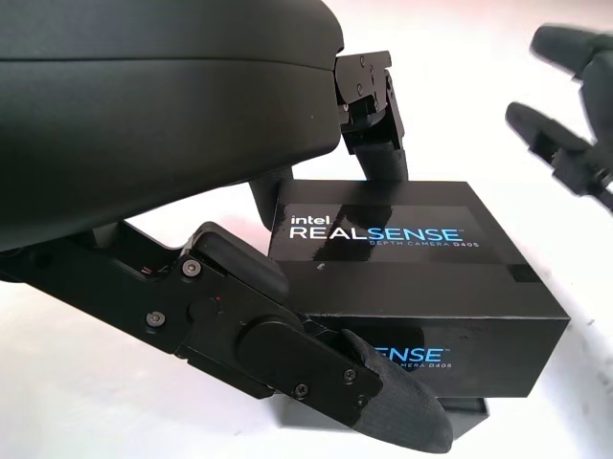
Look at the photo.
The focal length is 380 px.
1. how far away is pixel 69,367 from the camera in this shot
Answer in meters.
It's 0.195 meters away.
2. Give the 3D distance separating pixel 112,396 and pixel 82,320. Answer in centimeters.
About 5.0 centimeters, straight-line.
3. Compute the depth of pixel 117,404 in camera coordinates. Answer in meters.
Looks like 0.187 meters.
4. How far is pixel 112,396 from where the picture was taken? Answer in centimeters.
It's roughly 18.9 centimeters from the lens.
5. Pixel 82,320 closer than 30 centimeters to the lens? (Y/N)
Y
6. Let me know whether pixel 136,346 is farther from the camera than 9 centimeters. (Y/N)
Y
